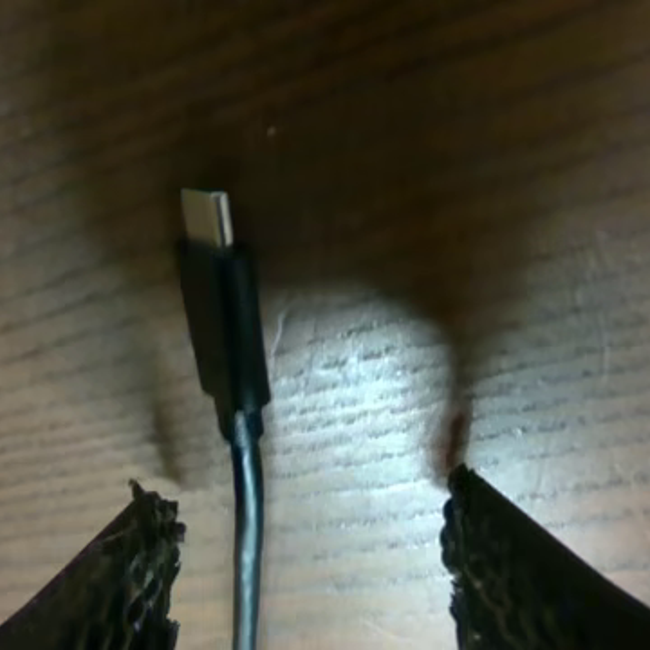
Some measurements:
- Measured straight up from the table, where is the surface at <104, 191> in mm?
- 0 mm.
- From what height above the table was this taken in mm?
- 73 mm.
